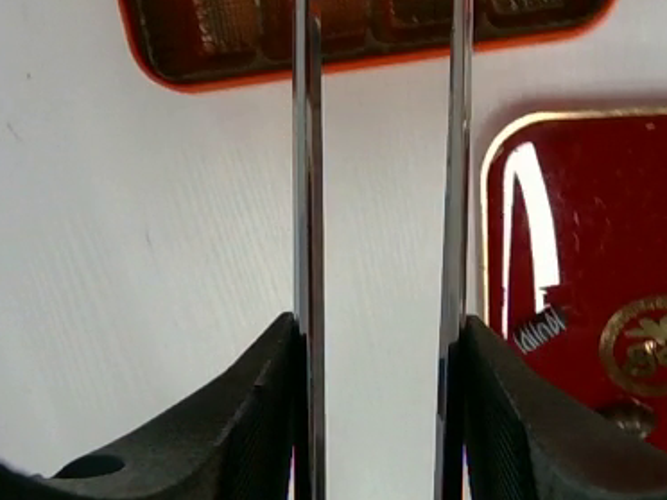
Work out how far the surface at (199, 155) is from the camera's viewpoint. [inches]

13.4

quick q: the surface at (318, 233) farther from cam than the surface at (614, 112)? True or false?

True.

What is the distance between the camera and the surface at (147, 400) in inches?

15.5

Would you say the surface at (517, 332) or the surface at (36, 384) is farther from the camera?

surface at (36, 384)

